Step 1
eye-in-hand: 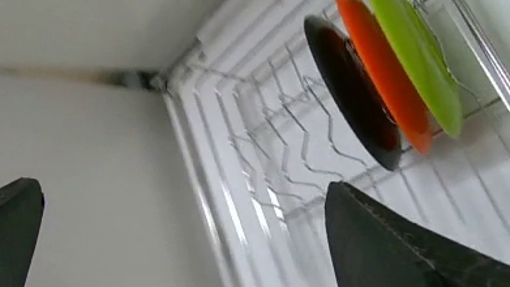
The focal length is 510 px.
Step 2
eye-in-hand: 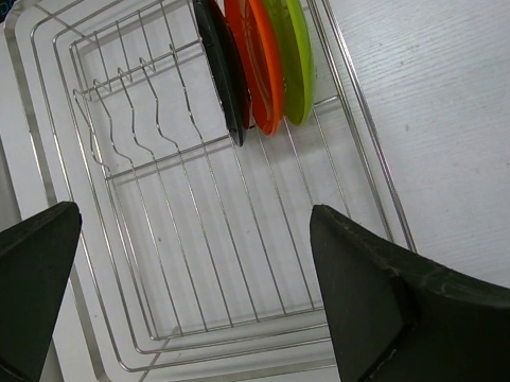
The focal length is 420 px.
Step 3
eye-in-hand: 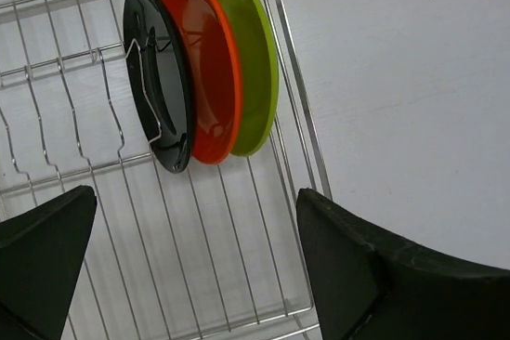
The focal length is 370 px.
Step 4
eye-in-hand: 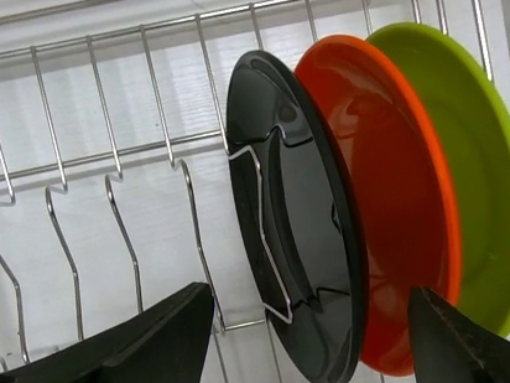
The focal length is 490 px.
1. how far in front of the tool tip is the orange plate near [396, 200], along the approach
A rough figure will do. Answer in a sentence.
The forward distance from the fingertips along the gripper's axis to the orange plate near [396, 200] is 5 cm.
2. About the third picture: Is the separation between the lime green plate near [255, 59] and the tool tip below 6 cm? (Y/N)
N
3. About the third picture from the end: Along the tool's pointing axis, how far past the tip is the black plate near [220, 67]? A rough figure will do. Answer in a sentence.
In the gripper's forward direction, the gap from the tips to the black plate near [220, 67] measures 18 cm.
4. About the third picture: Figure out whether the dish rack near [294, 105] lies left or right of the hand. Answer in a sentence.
To line up with the dish rack near [294, 105], the gripper must shift right.
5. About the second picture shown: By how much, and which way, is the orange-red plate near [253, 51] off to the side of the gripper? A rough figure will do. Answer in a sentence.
For the fingers to line up with the orange-red plate near [253, 51], the hand should shift 4 cm right.
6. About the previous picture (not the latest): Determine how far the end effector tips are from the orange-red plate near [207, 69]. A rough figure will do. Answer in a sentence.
The orange-red plate near [207, 69] is located 14 cm from the end effector's fingertips.
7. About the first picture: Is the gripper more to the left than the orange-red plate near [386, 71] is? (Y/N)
Y
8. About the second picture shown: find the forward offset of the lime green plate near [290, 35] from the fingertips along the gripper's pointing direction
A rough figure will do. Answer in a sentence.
The fingertips would draw even with the lime green plate near [290, 35] after a forward move of 18 cm.
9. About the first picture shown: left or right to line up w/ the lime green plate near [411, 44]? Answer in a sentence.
The side of the gripper that the lime green plate near [411, 44] is on is the right.
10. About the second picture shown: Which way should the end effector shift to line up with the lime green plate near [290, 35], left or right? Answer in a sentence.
Compared with the jaws, the lime green plate near [290, 35] is off to the right.
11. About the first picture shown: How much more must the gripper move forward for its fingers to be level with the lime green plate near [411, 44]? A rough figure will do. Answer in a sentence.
Along the gripper's pointing direction, the lime green plate near [411, 44] lies ahead of the fingertips by 18 cm.
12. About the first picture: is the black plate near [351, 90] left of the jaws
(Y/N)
N
